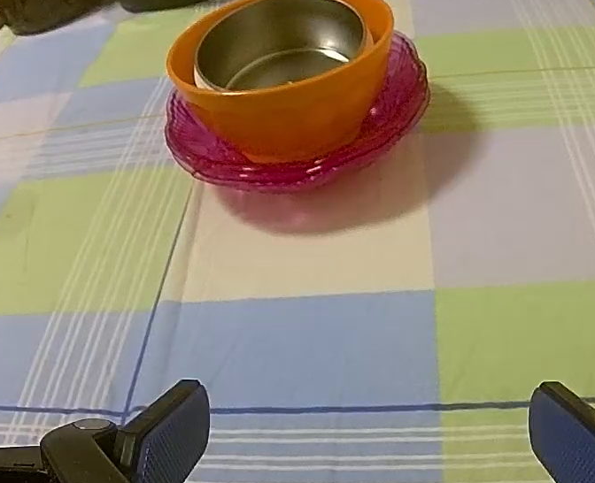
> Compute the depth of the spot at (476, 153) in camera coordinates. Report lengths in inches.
Depth: 17.2 inches.
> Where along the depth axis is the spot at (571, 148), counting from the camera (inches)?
16.5 inches from the camera.
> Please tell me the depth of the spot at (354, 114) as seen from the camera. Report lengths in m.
Approximately 0.404 meters.
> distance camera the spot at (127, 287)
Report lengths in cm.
Looks like 42.9 centimeters.
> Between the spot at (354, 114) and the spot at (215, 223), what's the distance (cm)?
Roughly 12.0 centimeters in a straight line.
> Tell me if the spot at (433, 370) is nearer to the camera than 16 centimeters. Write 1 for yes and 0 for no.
0
